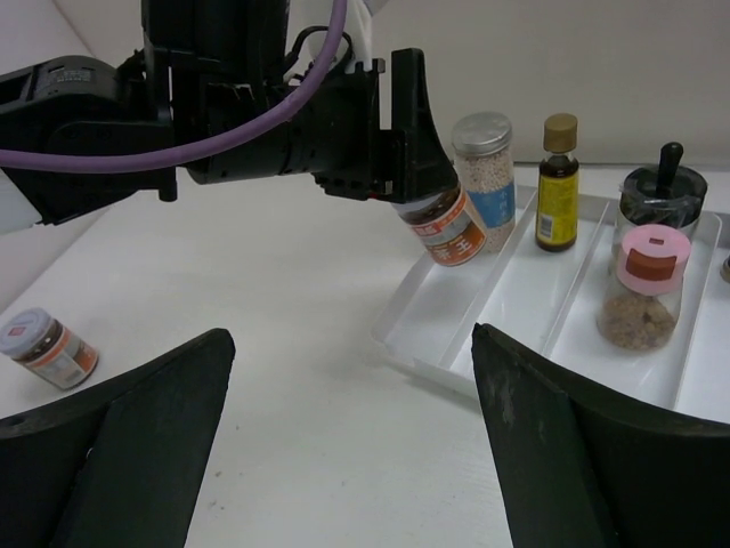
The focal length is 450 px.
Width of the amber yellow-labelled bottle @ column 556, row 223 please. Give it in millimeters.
~35 millimeters

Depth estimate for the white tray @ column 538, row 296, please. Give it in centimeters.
~46.8 centimeters

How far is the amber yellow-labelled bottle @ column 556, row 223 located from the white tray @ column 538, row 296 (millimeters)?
~78 millimeters

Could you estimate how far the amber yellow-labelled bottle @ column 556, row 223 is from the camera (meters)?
~0.468 meters

